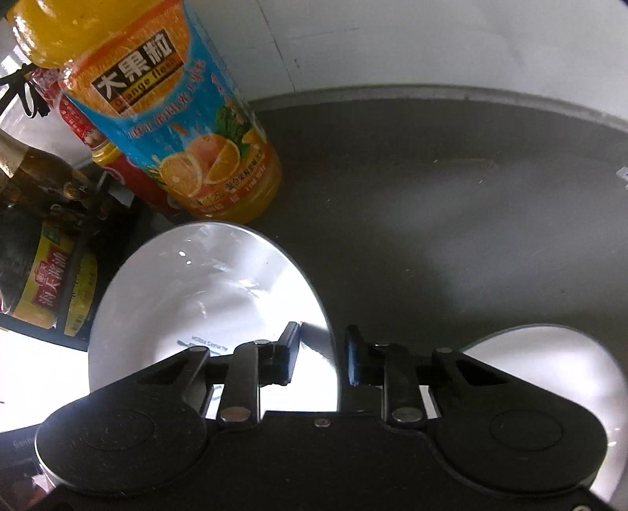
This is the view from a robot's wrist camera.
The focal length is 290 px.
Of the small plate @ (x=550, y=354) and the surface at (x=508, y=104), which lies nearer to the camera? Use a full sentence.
Of the surface at (x=508, y=104) and the small plate @ (x=550, y=354), the one nearer the lens is the small plate @ (x=550, y=354).
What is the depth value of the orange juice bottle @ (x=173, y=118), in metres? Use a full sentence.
Along the camera's viewing axis, the orange juice bottle @ (x=173, y=118) is 0.117 metres out.
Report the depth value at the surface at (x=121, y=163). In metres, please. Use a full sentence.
The surface at (x=121, y=163) appears at a camera distance of 0.170 metres.
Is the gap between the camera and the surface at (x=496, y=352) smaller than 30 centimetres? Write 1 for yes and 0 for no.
1
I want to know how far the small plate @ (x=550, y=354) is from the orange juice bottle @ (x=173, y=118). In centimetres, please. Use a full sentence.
A string stretched from the small plate @ (x=550, y=354) to the orange juice bottle @ (x=173, y=118) would measure 22.9 centimetres.
